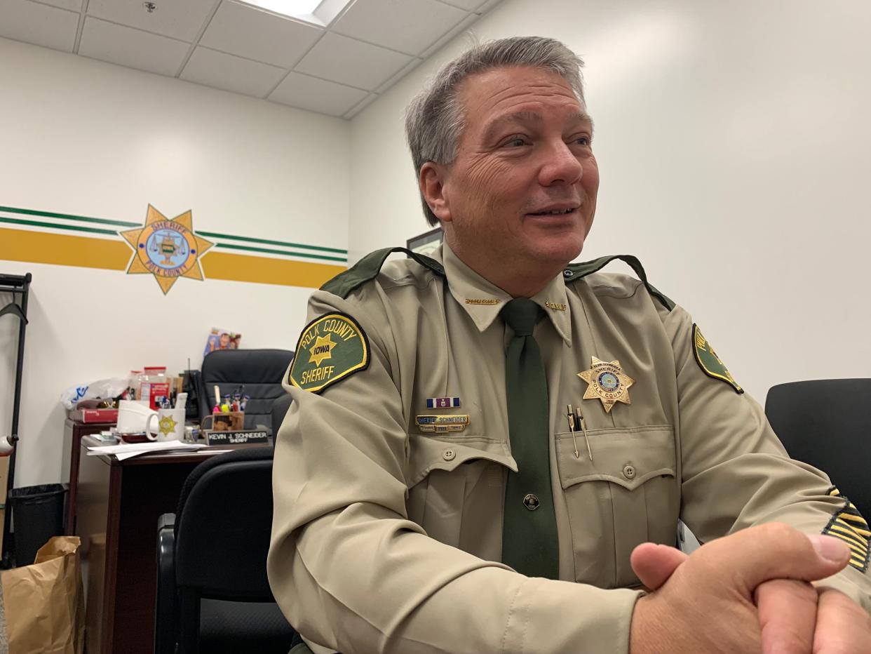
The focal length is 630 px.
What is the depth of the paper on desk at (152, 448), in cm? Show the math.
Endpoints: (85, 453), (208, 446)
Real size ≈ 40.6 cm
Apparent size = sqrt((208 - 85)^2 + (453 - 446)^2) = 123 px
Depth = focal length * real size / apparent size = 630 * 40.6 / 123 = 208.0 cm
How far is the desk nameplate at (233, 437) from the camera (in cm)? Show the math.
Endpoints: (205, 438), (269, 436)
Real size ≈ 24.4 cm
Apparent size = sqrt((269 - 205)^2 + (438 - 436)^2) = 64 px
Depth = focal length * real size / apparent size = 630 * 24.4 / 64 = 240.2 cm
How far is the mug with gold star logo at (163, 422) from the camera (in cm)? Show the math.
Endpoints: (146, 424), (185, 424)
Real size ≈ 14.3 cm
Apparent size = 185 - 146 = 39 px
Depth = focal length * real size / apparent size = 630 * 14.3 / 39 = 231.0 cm
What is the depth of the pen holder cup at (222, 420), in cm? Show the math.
Endpoints: (201, 422), (244, 421)
Real size ≈ 17.6 cm
Apparent size = sqrt((244 - 201)^2 + (422 - 421)^2) = 43 px
Depth = focal length * real size / apparent size = 630 * 17.6 / 43 = 257.9 cm
